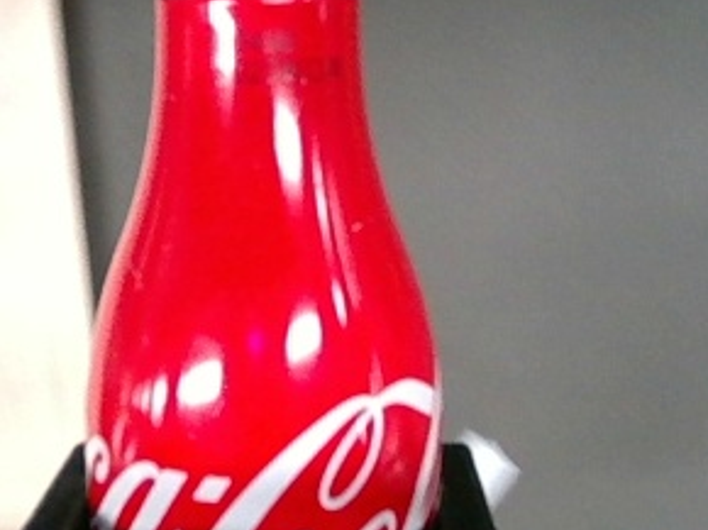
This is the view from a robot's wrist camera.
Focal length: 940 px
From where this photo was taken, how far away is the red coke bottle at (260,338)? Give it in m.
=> 0.113 meters, roughly.
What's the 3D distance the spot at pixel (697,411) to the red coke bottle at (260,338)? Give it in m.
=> approx 0.347 meters
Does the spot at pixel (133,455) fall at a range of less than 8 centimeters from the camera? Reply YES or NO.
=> NO
